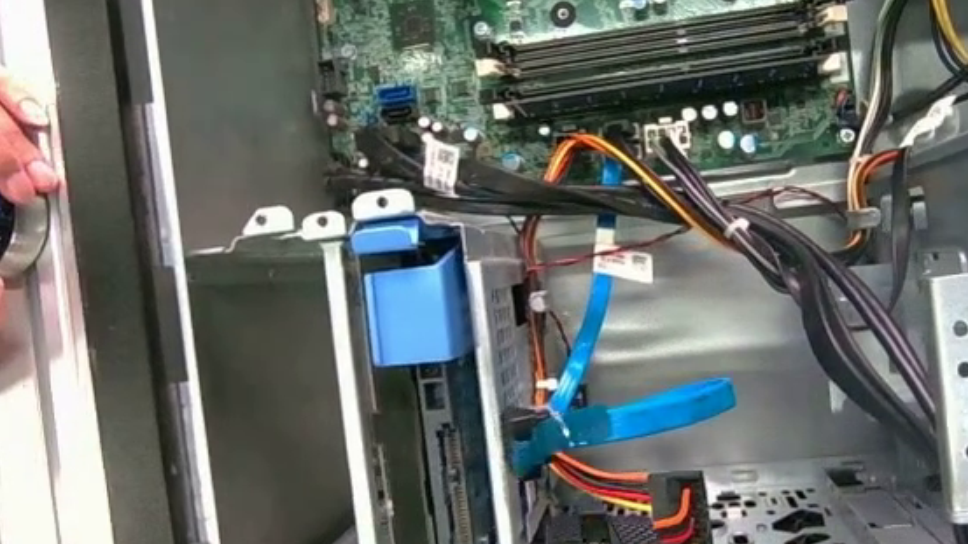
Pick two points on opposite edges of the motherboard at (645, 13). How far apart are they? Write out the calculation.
Real size ≈ 24.0 cm
Edge pixels: (317, 13), (844, 13)
Size in pixels = 844 - 317 = 527 px
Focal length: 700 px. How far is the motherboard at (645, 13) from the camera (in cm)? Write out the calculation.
Depth = focal length × real size / size in pixels = 700 × 24.0 / 527 = 31.9 cm
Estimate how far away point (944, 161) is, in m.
0.23
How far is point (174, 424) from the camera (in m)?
0.19
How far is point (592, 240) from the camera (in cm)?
31.9
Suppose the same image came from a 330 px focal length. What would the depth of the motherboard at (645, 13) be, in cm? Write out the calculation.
Depth = focal length × real size / size in pixels = 330 × 24.0 / 527 = 15.0 cm
